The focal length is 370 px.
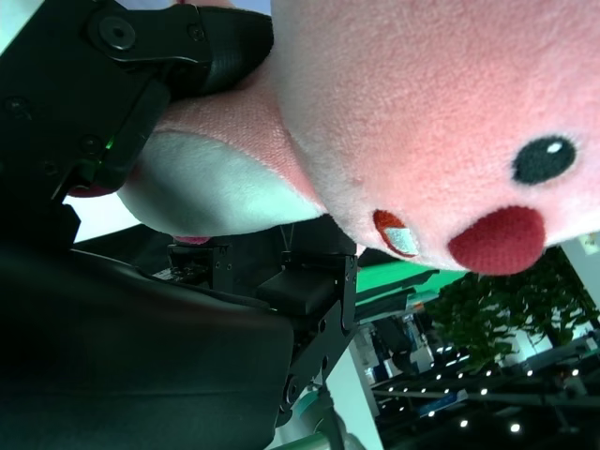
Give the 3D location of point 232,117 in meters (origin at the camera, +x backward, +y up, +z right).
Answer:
(-0.071, 0.021, -0.014)

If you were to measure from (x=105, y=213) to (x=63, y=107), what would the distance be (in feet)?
1.214

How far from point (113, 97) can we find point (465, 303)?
11.507ft

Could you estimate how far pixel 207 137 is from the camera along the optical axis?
0.071 m

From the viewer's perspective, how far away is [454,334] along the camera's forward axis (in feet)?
10.663

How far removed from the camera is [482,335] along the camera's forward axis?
123.34 inches

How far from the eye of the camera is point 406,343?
2.631m

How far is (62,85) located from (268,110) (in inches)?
1.35

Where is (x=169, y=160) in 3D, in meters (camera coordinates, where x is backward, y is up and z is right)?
(-0.073, 0.013, -0.026)

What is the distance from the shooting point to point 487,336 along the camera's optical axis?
311.3cm

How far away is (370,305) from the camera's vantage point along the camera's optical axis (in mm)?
1179

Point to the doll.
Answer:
[441,122]

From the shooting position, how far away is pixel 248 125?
7.0cm

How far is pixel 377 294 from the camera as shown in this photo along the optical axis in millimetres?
1116

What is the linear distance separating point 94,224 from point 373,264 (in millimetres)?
480
